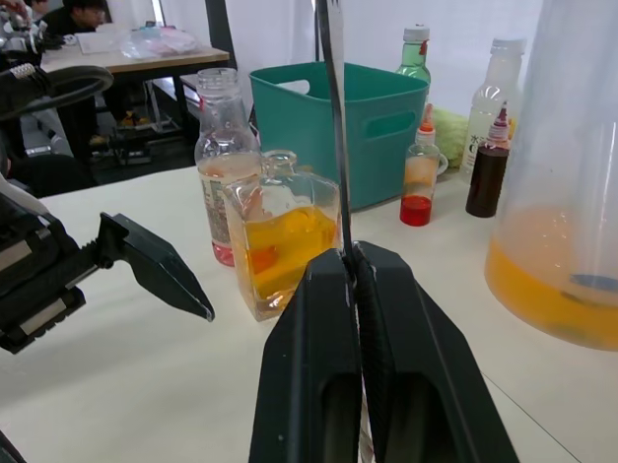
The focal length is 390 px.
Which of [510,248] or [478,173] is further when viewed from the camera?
[478,173]

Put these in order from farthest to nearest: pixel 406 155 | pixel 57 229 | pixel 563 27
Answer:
pixel 406 155, pixel 563 27, pixel 57 229

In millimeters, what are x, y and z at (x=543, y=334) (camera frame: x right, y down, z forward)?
(204, 90, 334)

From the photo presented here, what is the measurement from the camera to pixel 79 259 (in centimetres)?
18.1

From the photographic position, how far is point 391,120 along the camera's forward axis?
46.4cm

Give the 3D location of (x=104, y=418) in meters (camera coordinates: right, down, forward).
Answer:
(-0.143, 0.131, 0.271)

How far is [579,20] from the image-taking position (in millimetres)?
252

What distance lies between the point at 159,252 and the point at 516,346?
301 mm

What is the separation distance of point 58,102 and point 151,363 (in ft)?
0.72

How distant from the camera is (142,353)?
1.047ft

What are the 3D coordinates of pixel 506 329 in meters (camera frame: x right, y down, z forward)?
(0.175, 0.087, 0.341)

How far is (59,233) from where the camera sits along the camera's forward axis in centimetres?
17.1

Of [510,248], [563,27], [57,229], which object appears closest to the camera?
[57,229]

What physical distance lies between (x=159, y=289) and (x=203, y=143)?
8.88 inches

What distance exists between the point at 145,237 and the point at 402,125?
38.2cm

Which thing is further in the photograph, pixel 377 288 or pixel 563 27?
pixel 563 27

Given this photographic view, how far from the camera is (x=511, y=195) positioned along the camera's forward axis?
34.5 centimetres

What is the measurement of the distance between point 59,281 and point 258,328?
0.19 metres

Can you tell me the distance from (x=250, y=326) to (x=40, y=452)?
0.17 metres

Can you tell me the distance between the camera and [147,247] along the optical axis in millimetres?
169

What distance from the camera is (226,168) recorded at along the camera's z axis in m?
0.36

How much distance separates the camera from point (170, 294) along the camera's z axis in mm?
165
